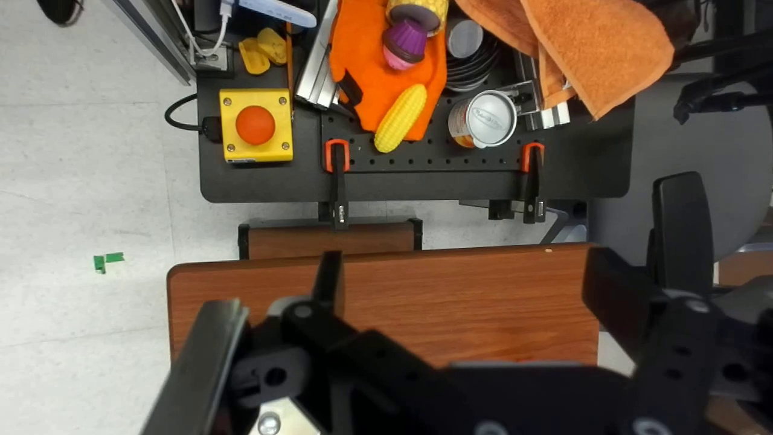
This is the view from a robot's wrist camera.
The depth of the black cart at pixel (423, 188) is 58.9 centimetres.
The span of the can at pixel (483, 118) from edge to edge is 8.5 centimetres.
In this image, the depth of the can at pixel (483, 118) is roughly 52.9 centimetres.
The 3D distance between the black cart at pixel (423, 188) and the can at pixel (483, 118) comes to 12.0 centimetres.
